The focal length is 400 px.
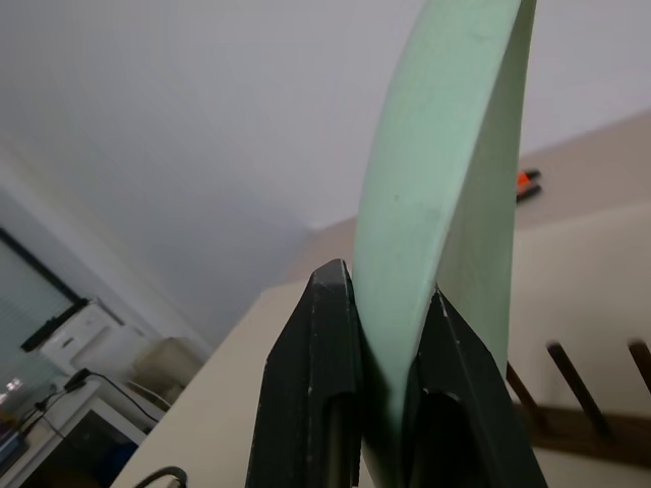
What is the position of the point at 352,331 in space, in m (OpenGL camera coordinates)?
(0.005, -0.014, -0.064)

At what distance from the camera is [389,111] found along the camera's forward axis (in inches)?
2.79

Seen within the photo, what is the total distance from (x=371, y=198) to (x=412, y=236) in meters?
0.012

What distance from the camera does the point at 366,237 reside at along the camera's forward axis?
67 mm

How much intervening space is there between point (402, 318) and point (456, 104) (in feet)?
0.109

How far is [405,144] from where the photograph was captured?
0.064m

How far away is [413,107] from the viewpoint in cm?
6.5

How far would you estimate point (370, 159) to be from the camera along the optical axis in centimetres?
7.3

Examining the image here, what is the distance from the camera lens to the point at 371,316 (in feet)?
0.213

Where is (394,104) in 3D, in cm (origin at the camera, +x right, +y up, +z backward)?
(1.3, 2.4, -7.0)

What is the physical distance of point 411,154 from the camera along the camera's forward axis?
0.206 feet

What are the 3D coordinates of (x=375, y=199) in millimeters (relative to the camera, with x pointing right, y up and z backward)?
(9, 7, -67)

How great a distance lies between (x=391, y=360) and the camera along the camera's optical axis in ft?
0.203

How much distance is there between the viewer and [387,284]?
62mm

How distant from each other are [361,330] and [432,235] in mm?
20
